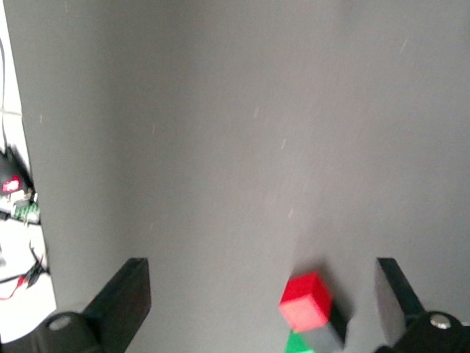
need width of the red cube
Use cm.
4.9 cm

